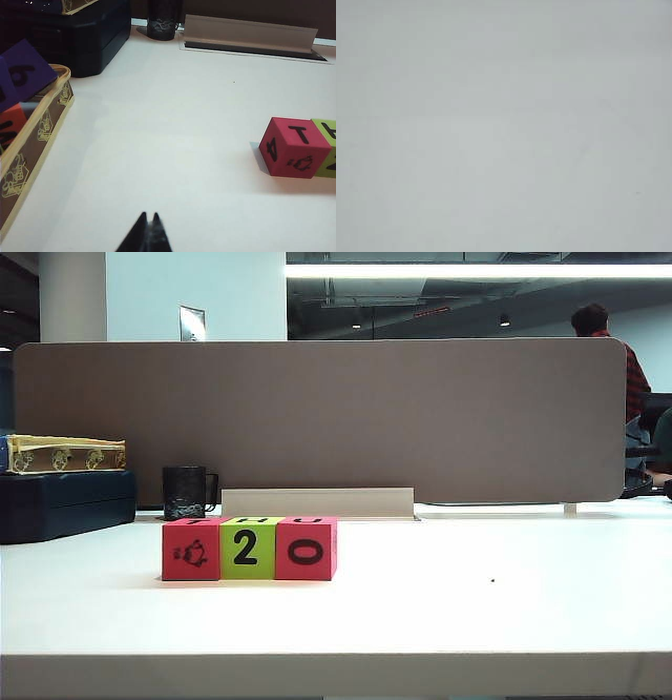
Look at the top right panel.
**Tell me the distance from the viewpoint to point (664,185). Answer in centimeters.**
27.6 cm

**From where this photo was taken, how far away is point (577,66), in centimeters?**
37.0 cm

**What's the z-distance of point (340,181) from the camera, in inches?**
10.6 in

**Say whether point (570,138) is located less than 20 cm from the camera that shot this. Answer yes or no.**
no

